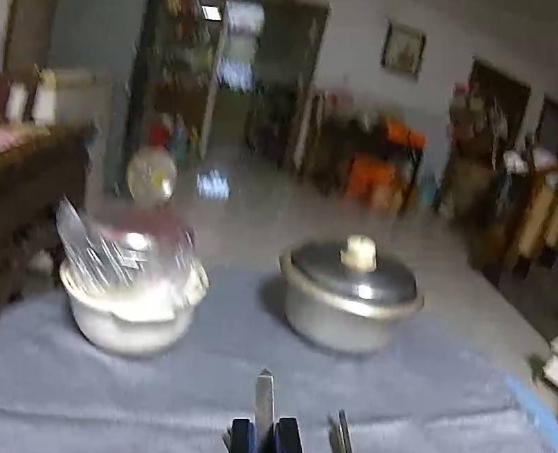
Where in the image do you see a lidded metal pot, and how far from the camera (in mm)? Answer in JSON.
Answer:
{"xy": [347, 297], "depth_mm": 556}

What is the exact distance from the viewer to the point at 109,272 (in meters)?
0.440

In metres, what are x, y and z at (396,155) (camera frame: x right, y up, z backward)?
(1.205, 0.774, -4.284)

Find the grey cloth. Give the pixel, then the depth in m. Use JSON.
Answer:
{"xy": [91, 435], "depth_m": 0.352}

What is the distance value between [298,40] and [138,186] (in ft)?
9.620

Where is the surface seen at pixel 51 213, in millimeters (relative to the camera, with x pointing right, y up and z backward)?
(-423, 42, -722)

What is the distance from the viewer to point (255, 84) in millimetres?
4701

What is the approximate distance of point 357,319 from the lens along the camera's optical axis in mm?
564

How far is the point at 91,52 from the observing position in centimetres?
250.3

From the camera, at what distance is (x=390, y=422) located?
47.1 cm

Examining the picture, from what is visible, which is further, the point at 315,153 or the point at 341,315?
the point at 315,153

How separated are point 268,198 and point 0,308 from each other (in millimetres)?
3229

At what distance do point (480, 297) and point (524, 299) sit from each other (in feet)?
1.139

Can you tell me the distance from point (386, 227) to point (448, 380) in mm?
3181

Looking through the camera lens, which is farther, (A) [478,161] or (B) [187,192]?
(A) [478,161]

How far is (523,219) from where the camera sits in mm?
2939

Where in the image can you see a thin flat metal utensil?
[264,400]

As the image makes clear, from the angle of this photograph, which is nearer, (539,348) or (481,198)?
(539,348)

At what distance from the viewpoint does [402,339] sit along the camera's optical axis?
0.682m

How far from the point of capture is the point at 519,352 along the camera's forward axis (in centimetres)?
206.0
